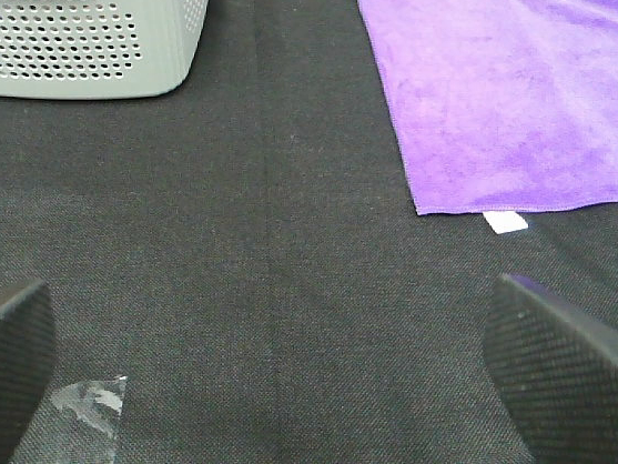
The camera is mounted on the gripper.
Question: how far till the fingertips are even with the towel @ (506, 87)
a: 347 mm b: 211 mm
Answer: a

Question: do i go right to grab the towel @ (506, 87)?
a: Yes b: No
Answer: a

